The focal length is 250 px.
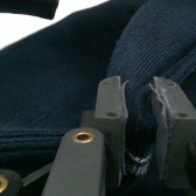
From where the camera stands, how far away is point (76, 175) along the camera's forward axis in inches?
2.33

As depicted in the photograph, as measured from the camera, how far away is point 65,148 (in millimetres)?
69

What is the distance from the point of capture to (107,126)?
81 millimetres

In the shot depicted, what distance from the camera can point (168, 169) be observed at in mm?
82

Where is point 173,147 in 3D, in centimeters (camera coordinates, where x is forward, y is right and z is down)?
(8.0, 2.4, 1.6)

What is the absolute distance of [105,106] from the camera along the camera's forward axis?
87mm

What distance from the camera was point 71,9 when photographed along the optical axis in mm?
353

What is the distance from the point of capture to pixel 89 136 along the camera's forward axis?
0.248ft

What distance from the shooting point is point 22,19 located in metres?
0.338

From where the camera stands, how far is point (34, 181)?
0.219 ft

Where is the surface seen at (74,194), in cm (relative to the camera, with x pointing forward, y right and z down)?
(5.4, -0.5, 2.0)
